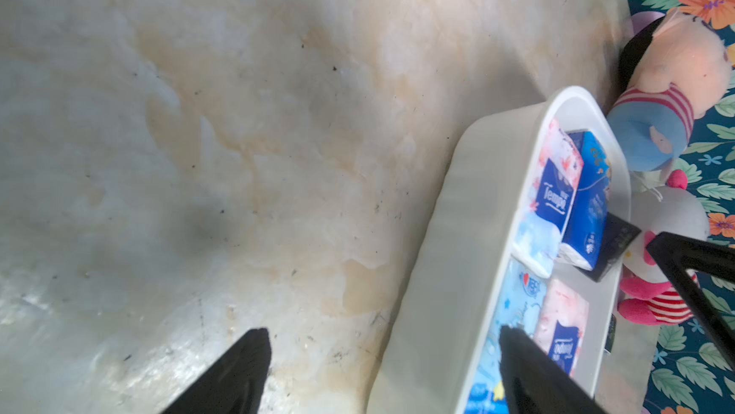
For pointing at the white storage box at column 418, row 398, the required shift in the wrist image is down.
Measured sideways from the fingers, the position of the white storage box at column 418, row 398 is 0.012 metres to the right.
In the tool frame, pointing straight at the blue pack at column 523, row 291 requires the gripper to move down.
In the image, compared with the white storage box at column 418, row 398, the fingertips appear higher.
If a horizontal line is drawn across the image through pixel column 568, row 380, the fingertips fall above it.
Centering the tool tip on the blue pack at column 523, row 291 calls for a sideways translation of 0.066 metres to the right.
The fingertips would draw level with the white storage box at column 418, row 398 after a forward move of 0.013 metres.
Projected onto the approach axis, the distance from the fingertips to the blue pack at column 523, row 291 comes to 0.042 metres.
